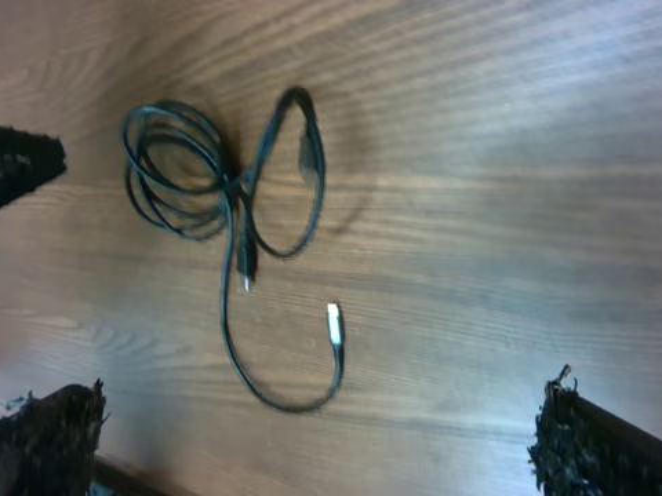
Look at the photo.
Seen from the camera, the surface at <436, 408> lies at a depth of 317 mm.
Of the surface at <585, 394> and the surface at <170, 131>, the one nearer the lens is the surface at <585, 394>.
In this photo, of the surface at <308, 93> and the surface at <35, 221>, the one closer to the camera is the surface at <308, 93>.
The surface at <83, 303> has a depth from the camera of 509 mm.
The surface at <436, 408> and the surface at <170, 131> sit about 303 mm from each other.
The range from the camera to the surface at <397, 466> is 346 mm.
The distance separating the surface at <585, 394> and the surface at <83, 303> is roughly 500 mm.
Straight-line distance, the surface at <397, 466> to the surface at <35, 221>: 479 mm.
